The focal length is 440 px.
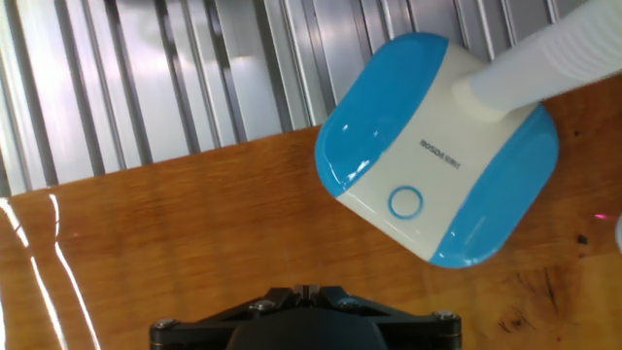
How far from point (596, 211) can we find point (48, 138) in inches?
17.32

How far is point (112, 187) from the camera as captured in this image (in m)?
0.34

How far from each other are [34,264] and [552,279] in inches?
16.17

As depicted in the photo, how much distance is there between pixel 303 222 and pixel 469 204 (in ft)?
0.41

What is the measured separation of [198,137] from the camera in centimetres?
34.9

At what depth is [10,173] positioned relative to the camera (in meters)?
0.34

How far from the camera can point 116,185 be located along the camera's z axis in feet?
1.13

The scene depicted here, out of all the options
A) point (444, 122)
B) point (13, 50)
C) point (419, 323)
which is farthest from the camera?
point (13, 50)

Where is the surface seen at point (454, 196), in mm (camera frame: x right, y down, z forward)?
(103, 19, 321)

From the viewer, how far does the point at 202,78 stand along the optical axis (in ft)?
1.15

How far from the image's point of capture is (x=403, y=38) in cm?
33.0

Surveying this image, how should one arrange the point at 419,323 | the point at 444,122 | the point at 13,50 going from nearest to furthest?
the point at 419,323, the point at 444,122, the point at 13,50

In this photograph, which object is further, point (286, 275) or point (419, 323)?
point (286, 275)

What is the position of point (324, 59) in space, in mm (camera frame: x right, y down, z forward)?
(8, -89, 353)

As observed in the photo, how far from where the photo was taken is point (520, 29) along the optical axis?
357 millimetres

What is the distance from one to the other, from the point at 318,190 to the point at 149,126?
14.3 cm

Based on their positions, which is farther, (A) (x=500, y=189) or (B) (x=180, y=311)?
(B) (x=180, y=311)

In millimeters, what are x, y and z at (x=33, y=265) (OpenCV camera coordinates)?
(-218, 74, 343)

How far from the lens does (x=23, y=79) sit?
34.4 cm

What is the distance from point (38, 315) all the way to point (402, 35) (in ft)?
1.16

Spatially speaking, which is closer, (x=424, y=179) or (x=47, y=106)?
(x=424, y=179)

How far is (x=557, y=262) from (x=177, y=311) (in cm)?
30.6

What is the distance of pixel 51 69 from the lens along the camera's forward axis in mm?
345
